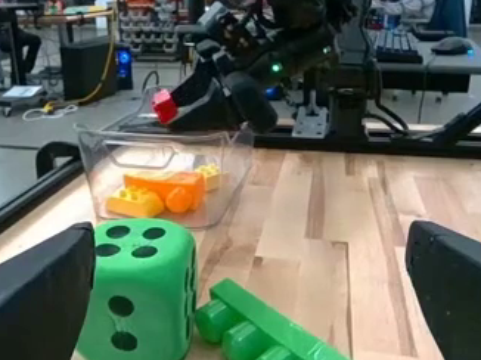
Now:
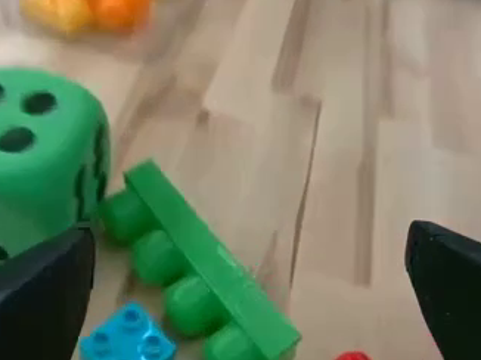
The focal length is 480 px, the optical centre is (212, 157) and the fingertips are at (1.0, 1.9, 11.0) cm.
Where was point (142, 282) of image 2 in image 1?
out of view
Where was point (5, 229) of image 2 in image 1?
[138, 314]
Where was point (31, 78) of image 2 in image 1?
[145, 222]
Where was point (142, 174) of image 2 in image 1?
[222, 286]
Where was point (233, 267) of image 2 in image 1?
[306, 333]
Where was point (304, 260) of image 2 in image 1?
[358, 343]
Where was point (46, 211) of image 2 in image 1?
[168, 294]
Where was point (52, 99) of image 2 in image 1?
[162, 230]
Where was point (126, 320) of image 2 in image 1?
out of view
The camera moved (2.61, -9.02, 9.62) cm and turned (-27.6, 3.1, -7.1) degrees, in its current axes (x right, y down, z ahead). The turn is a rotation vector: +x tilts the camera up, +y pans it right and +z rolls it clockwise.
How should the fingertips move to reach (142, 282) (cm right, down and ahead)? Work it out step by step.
Match in image 1: out of view, so can't triangulate
Depth ≈ 25.4 cm
Right of the camera = (x − centre x) × depth ÷ focal length = (142 − 212) × 25.4 ÷ 480 = -3.7 cm
Down from the camera = (y − centre y) × depth ÷ focal length = (282 − 157) × 25.4 ÷ 480 = 6.6 cm
Offset = (right, down, depth) − fingertips = (-3.7, 6.6, 25.4) − (1.0, 1.9, 11.0) = (-4.7, 4.7, 14.4) cm
Between the fingers? no
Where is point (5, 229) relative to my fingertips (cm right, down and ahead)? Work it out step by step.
Match in image 1: (138, 314)
Lens distortion: small
Corrected for the turn = (138, 314) rotated by (27.6, -3.1, 7.1) degrees = (109, 66)
Disparity in y = 66 − 229 = -163 px
Pixels from centre = 66 − 157 = -91 px
Depth = (focal length × move down − pixels from centre × move ahead) ÷ disparity = (480 × (-9.02) − (-91) × 9.62) ÷ (-163) = (-4329.6 − (-875.42)) ÷ (-163) = -3454.18 ÷ (-163) = 21.2 cm
Right of the camera = (x − centre x) × depth ÷ focal length = (5 − 212) × 21.2 ÷ 480 = -9.1 cm
Down from the camera = (y − centre y) × depth ÷ focal length = (229 − 157) × 21.2 ÷ 480 = 3.2 cm
Offset = (right, down, depth) − fingertips = (-9.1, 3.2, 21.2) − (1.0, 1.9, 11.0) = (-10.1, 1.3, 10.2) cm
Between the fingers? no
